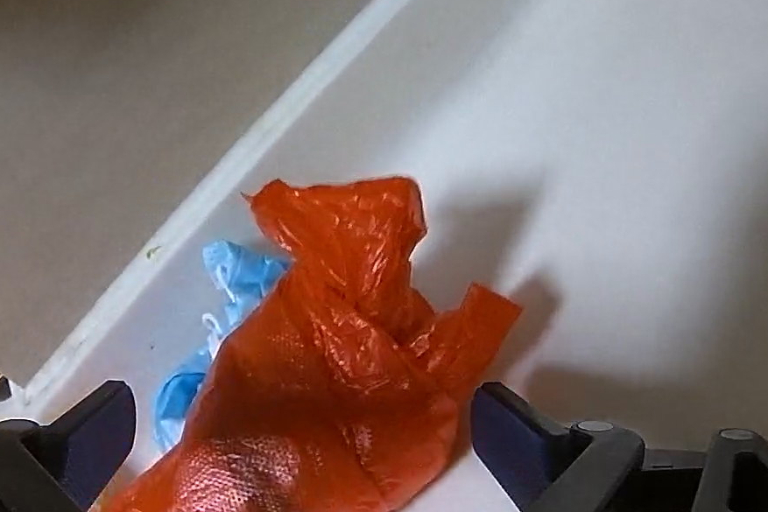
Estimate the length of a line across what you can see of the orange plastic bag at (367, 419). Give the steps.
Physical span: about 6.8 cm
Edge pixels: (220, 349), (450, 459)
Apparent span = sqrt((450 - 220)^2 + (459 - 349)^2) = 255 px
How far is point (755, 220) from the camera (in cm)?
16.0
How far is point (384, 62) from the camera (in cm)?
27.2
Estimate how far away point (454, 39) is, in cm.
28.6
